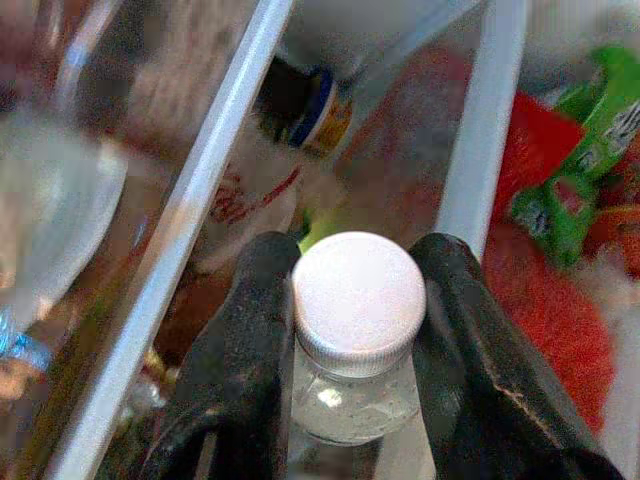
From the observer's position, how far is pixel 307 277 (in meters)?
0.084

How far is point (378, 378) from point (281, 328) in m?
0.031

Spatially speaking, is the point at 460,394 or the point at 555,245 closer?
the point at 460,394

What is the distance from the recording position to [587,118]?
1.096 ft

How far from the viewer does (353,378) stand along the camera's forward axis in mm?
84

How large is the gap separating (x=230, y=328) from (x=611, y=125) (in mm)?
393

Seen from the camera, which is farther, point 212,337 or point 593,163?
point 593,163

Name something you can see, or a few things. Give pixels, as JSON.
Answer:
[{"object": "clear bottle", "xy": [355, 394]}]

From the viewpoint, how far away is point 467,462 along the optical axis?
0.065 m

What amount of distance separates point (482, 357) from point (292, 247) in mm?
48

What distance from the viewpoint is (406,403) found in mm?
96

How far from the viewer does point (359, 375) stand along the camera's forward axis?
0.269ft

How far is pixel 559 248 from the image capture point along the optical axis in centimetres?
32.9

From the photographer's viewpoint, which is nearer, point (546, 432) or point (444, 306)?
point (546, 432)

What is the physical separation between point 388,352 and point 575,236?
0.325 meters

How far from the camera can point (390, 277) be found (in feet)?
0.274

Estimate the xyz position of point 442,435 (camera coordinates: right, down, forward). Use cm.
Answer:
(2.2, 3.6, 7.4)

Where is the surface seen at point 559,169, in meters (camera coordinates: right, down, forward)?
(0.200, -0.060, 0.345)
